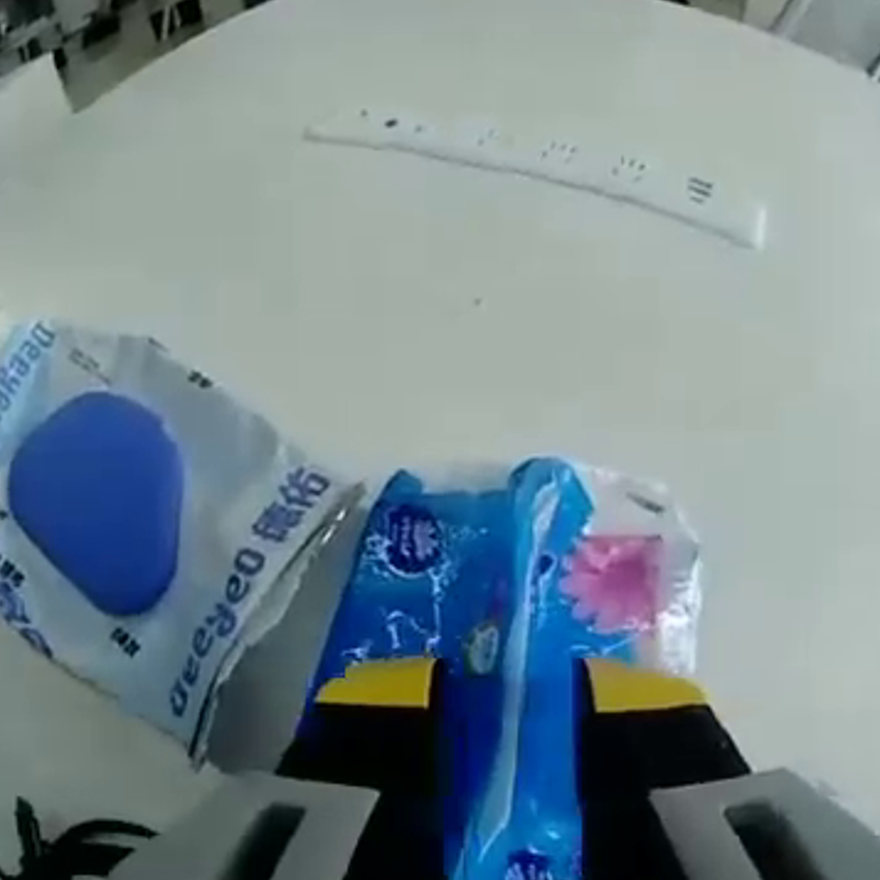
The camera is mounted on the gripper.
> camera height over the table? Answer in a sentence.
The camera is at 158 mm.
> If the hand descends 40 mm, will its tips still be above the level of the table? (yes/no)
No.
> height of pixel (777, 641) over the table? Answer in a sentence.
Its height is 0 mm.
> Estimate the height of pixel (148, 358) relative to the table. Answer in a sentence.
Its height is 16 mm.
